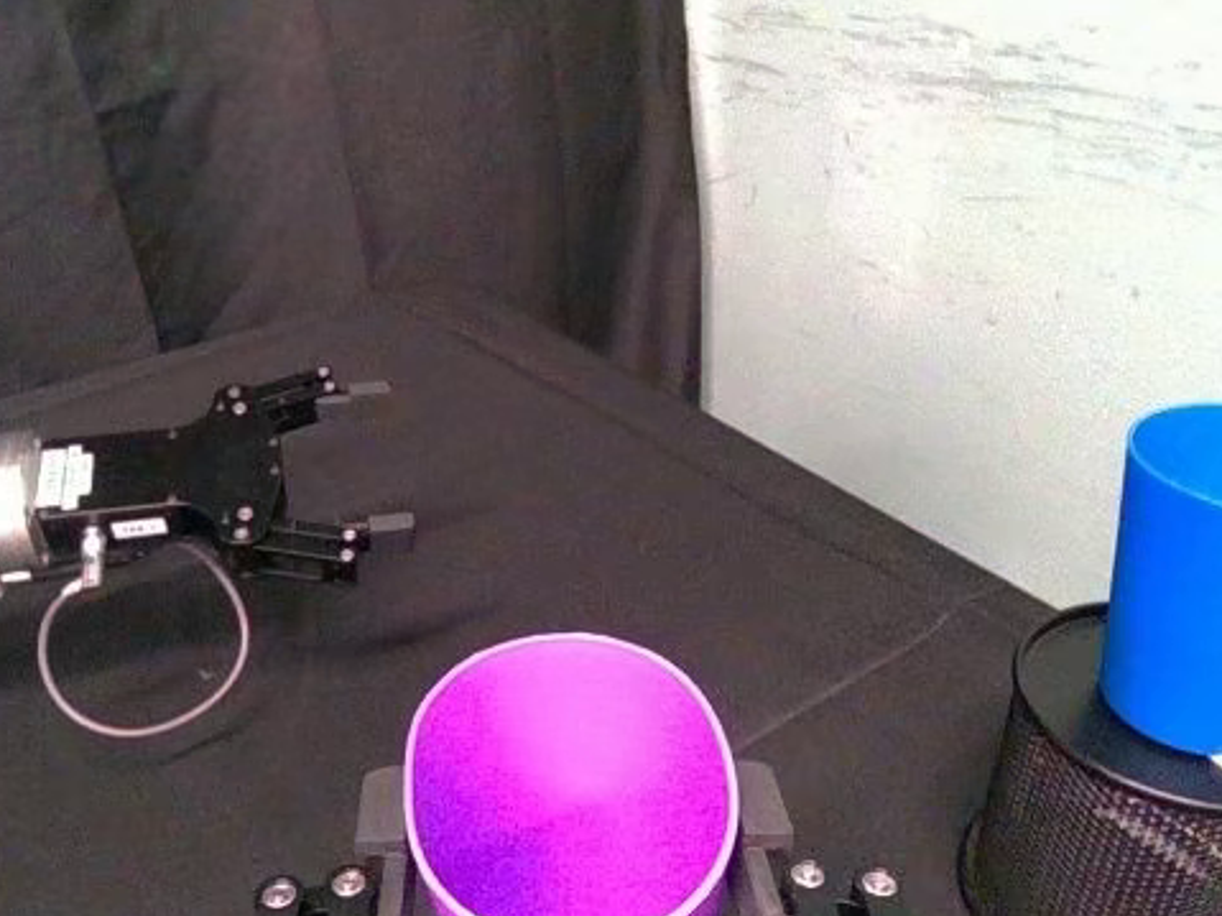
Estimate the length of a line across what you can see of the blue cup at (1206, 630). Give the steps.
Real size ~ 9.5 cm
Edge pixels: (1206, 406), (1206, 753)
Apparent size = 753 - 406 = 347 px
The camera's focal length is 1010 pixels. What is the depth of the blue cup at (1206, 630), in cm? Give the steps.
Distance from the camera = focal length * real size / apparent size = 1010 * 9.5 / 347 = 27.7 cm
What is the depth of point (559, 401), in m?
0.699
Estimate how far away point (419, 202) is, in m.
0.893
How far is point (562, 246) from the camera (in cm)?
97.9
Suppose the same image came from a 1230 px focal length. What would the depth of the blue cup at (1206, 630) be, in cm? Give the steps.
Distance from the camera = focal length * real size / apparent size = 1230 * 9.5 / 347 = 33.7 cm
